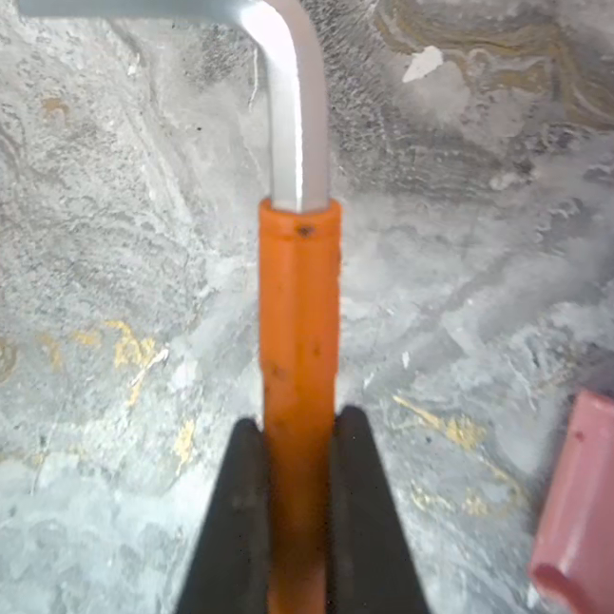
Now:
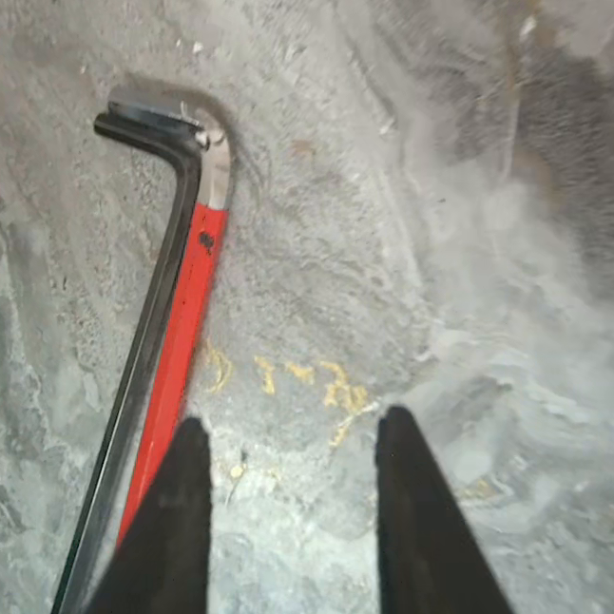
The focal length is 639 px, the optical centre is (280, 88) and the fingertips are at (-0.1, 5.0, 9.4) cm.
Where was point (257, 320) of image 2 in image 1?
[35, 296]
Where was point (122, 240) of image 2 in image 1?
out of view
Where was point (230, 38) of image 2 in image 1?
out of view
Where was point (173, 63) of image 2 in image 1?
out of view
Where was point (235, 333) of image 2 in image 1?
[14, 315]
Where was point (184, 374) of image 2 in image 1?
out of view
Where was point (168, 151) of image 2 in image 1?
out of view
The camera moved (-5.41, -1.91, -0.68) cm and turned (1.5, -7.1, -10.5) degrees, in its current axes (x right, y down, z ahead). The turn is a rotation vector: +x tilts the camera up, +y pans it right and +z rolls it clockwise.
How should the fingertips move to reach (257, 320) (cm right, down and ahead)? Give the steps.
In image 1: (35, 296)
Lens distortion: small
Without the rotation = (35, 296) rotated by (-1.5, 7.1, 10.5) degrees = (87, 266)
Parallax in x = 87 - 257 = -170 px
Pixels from centre = 87 - 280 = -193 px
Depth = (focal length * move right - pixels from centre * move ahead) / parallax = (639 * (-5.41) - (-193) * (-0.68)) / (-170) = (-3456.99 - 131.24) / (-170) = -3588.23 / (-170) = 21.1 cm
Right of the camera: about -0.7 cm
Down from the camera: about 7.2 cm
Offset = (right, down, depth) - fingertips = (-0.7, 7.2, 21.1) - (-0.1, 5.0, 9.4) = (-0.6, 2.2, 11.7) cm
Between the fingers? no
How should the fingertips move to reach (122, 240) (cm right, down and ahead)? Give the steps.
In image 1: out of view, so can't triangulate
Estimated depth: about 22.8 cm
Right of the camera: about -5.6 cm
Down from the camera: about 5.1 cm
Offset = (right, down, depth) - fingertips = (-5.6, 5.1, 22.8) - (-0.1, 5.0, 9.4) = (-5.5, 0.1, 13.4) cm
Between the fingers? no
